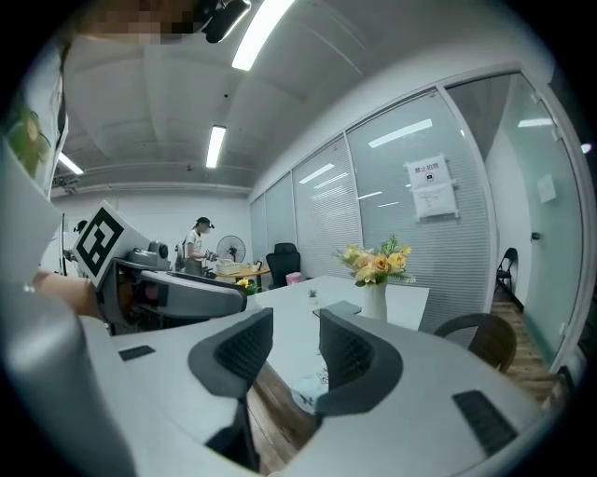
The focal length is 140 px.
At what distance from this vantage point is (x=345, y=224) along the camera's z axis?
1.454 m

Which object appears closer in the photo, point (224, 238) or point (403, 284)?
point (403, 284)

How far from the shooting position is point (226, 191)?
3.440 meters

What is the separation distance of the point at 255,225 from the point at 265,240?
70.6 centimetres

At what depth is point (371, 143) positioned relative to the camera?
3.668ft

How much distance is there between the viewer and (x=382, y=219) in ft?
3.715

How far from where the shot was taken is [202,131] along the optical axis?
6.844ft

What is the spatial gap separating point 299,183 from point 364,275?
1933mm

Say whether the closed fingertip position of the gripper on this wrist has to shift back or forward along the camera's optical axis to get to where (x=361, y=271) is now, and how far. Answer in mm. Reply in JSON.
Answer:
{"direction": "forward", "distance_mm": 256}

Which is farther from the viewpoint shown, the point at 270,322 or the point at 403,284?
the point at 403,284

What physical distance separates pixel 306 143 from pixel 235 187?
2151 millimetres

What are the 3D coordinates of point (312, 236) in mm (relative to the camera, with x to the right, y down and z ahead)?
(228, -53, 1875)

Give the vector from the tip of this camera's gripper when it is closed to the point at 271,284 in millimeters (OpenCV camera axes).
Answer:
(-313, 542, 1707)

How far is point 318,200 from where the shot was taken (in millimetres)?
1758

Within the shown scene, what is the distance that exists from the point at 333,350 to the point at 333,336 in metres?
0.012

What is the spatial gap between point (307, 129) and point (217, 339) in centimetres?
249.0

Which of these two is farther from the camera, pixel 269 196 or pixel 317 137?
pixel 269 196

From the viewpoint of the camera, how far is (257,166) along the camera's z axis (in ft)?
10.684

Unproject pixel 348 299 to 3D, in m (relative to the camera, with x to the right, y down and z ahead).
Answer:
(0.321, 0.365, 0.795)

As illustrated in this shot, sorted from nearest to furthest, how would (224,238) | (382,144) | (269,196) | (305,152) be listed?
(382,144) → (305,152) → (269,196) → (224,238)

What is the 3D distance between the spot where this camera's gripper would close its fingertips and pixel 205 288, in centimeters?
7.4

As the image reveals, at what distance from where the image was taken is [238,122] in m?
2.109

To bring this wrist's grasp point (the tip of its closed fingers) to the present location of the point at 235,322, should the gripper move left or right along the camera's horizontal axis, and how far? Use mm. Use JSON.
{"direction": "left", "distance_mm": 30}

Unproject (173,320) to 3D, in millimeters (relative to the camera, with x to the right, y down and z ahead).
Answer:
(-109, 72, 92)

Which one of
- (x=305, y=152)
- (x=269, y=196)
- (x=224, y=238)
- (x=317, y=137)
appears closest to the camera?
(x=317, y=137)

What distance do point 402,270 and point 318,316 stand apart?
492mm

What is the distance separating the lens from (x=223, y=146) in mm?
2641
